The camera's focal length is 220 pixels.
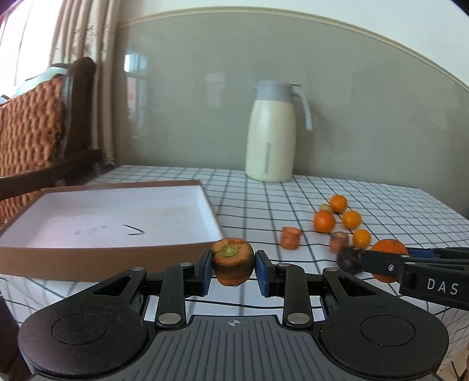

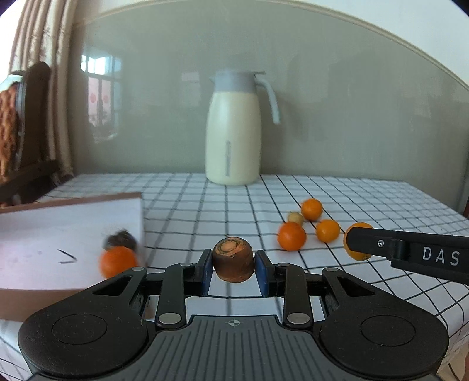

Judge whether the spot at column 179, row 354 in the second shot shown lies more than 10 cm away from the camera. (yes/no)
No.
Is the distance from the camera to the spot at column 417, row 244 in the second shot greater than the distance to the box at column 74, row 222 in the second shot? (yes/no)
No.
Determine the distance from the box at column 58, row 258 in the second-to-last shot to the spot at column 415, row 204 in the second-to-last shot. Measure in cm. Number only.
79.8
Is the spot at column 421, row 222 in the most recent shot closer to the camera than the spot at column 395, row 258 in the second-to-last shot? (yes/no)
No.
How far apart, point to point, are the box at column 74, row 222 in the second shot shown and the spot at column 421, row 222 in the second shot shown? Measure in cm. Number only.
67.9
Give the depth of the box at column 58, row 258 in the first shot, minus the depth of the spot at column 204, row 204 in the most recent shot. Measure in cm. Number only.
-23.4
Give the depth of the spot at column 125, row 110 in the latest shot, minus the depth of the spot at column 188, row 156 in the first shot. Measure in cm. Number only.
-14.8
